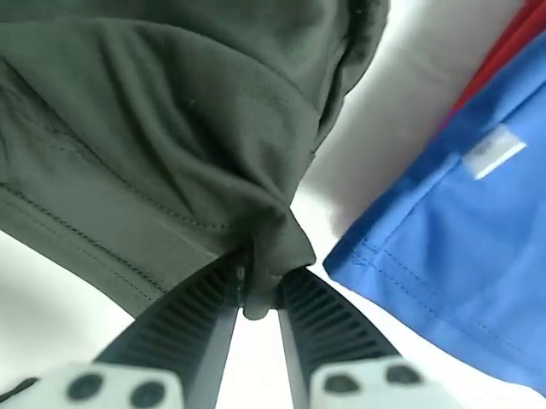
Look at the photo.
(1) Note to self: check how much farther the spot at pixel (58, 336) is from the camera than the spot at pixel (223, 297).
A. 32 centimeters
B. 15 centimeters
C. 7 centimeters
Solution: C. 7 centimeters
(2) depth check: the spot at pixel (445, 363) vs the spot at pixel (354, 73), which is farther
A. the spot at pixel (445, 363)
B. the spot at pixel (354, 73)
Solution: A. the spot at pixel (445, 363)
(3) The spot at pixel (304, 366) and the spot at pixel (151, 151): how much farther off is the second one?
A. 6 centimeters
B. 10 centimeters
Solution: A. 6 centimeters
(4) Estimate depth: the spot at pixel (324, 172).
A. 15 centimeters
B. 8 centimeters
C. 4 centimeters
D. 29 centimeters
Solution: A. 15 centimeters
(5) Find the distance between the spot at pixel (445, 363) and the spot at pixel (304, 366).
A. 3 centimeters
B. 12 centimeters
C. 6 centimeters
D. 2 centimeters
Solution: B. 12 centimeters
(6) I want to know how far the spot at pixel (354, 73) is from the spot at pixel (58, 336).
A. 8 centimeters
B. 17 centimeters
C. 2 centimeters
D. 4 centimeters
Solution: B. 17 centimeters
